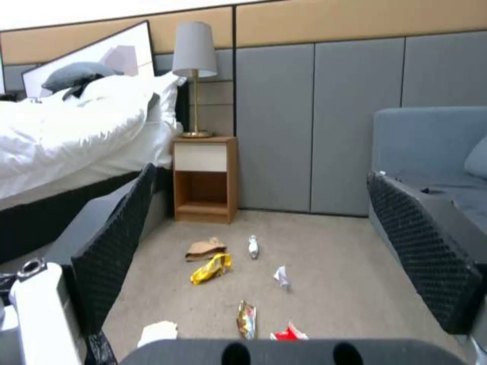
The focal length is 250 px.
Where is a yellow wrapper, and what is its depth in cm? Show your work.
Position in the image: (218, 265)
Edges: (191, 282), (231, 257)
Size in the image = sqrt((231 - 191)^2 + (282 - 257)^2) = 47 px
Real size ≈ 19.1 cm
Distance from the camera = focal length * real size / size in the image = 250 * 19.1 / 47 = 101.6 cm
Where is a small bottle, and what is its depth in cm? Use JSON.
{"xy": [252, 240], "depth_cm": 128.5}
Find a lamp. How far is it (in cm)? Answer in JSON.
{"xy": [195, 60], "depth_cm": 156.1}
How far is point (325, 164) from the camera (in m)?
1.747
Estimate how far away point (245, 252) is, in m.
1.291
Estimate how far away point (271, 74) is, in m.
1.724
